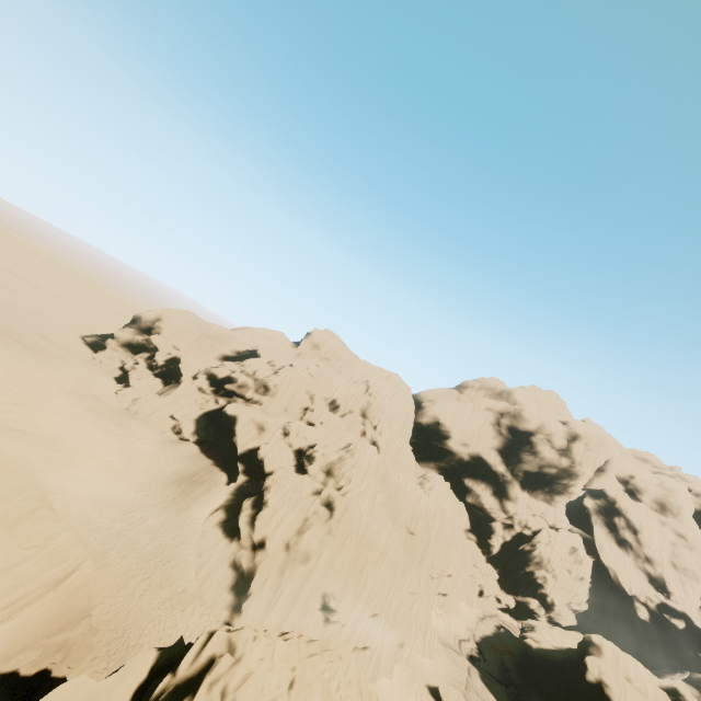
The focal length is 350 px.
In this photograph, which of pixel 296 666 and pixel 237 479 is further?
pixel 237 479

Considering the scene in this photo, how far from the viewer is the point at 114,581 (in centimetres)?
2334

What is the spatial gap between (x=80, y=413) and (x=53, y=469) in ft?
39.2

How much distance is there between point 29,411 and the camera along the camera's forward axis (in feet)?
99.9

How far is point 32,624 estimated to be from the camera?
15.4 meters

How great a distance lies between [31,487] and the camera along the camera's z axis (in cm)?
1898

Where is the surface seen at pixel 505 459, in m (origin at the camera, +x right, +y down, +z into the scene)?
(32.50, 22.85, 73.50)

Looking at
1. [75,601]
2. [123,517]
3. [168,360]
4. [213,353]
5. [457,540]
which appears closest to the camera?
[75,601]

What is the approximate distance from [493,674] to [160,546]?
43125 mm

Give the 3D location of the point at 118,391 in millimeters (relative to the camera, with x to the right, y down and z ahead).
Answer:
(-35133, 6229, 53156)

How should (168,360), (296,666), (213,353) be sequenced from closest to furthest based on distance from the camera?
(296,666) → (168,360) → (213,353)

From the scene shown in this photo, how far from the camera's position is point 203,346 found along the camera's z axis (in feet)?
228

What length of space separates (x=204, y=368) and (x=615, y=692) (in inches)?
2663

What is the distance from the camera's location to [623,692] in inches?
1407

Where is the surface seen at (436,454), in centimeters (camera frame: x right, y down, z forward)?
(1887, 2272, 7694)

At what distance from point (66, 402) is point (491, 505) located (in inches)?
2740

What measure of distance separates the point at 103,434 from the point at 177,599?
2116cm

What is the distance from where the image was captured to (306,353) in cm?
6975

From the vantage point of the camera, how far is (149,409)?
162 ft

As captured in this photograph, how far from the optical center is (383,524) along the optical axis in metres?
34.9

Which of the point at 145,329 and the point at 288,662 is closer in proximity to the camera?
the point at 288,662

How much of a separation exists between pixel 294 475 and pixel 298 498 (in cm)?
420
